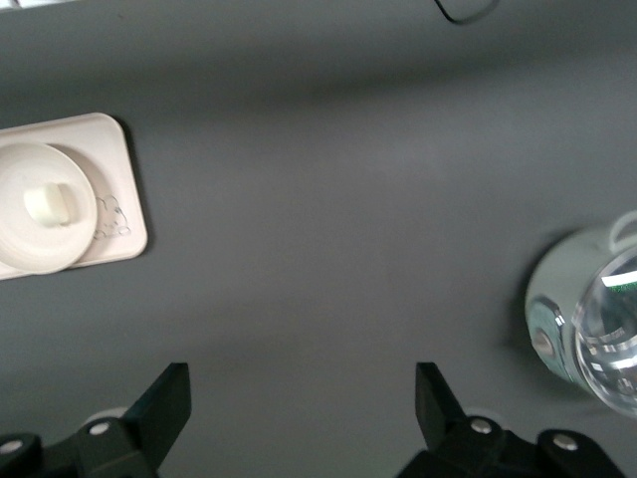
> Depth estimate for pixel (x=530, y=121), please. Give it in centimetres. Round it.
58 cm.
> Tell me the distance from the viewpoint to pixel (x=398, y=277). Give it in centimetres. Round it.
62 cm.
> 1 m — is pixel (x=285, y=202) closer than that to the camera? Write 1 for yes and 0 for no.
1
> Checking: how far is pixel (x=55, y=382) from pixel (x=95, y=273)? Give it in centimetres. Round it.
21 cm.
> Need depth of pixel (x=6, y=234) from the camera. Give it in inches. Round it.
24 in.
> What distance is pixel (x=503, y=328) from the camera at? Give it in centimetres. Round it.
63 cm.
